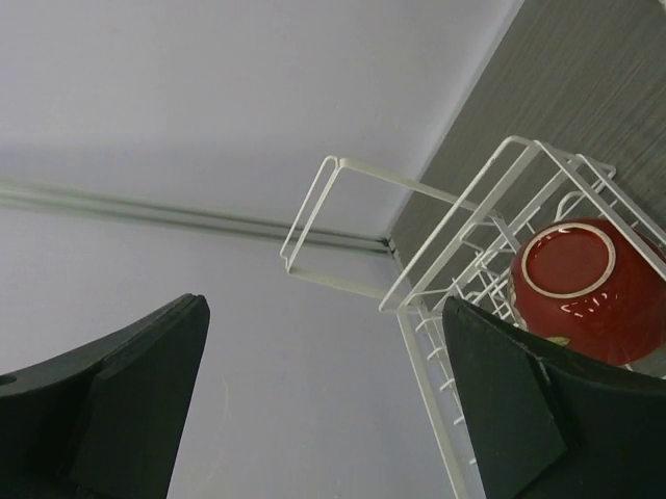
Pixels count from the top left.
Seen from the camera, the surface at column 518, row 415 lies at a depth of 4 inches.
The real-world distance between the surface at column 518, row 415 and the surface at column 136, row 162 is approximately 26 inches.
When the surface at column 314, row 66 and the surface at column 624, row 389 are compared by camera distance, the farther is the surface at column 314, row 66.
In camera coordinates, the surface at column 275, row 402 has a depth of 20 inches.
The segment joining the surface at column 262, row 351 and the surface at column 624, row 389 has a length of 21 inches.
The picture puts the surface at column 262, row 351 at a depth of 22 inches.
In this photo, of the surface at column 136, row 162 and the surface at column 605, row 405, the one closer to the camera is the surface at column 605, row 405.
